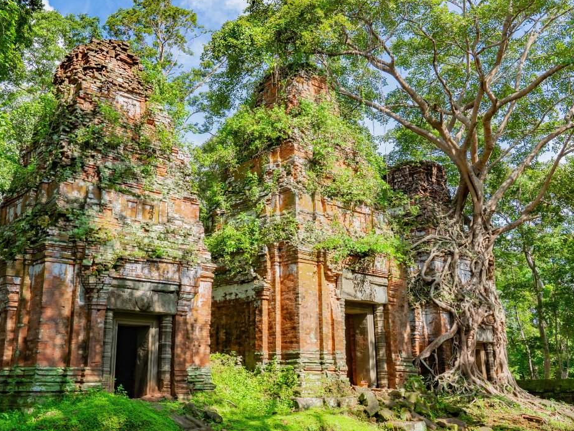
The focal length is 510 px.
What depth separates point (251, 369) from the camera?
11.7 m

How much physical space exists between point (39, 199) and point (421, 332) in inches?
415

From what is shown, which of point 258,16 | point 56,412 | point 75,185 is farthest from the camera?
point 258,16

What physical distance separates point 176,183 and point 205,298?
2415mm

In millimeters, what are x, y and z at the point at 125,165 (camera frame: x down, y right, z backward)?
(-975, -3142, -9853)

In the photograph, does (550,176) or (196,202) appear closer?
(196,202)

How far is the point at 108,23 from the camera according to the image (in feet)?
59.6

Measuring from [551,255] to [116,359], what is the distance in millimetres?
16524

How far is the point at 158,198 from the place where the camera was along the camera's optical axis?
1008 centimetres

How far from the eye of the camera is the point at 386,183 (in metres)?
14.9

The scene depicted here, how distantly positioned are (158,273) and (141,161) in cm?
237

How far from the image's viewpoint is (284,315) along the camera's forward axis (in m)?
11.7

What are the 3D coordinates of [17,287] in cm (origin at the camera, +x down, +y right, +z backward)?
(122, -460, -855)

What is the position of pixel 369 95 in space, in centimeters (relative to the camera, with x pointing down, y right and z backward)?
(-402, 274, -1735)

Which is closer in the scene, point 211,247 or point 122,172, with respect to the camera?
point 122,172

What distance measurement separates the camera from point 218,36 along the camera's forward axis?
54.3 ft

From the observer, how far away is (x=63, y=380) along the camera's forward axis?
8044 mm

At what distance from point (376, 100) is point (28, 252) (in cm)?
1328

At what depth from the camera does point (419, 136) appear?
21.1 meters

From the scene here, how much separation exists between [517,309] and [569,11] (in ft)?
59.7

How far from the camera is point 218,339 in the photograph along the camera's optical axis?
12.9 meters

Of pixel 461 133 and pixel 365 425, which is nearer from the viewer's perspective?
pixel 365 425

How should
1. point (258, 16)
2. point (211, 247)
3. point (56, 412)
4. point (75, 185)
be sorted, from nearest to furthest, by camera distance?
point (56, 412)
point (75, 185)
point (211, 247)
point (258, 16)
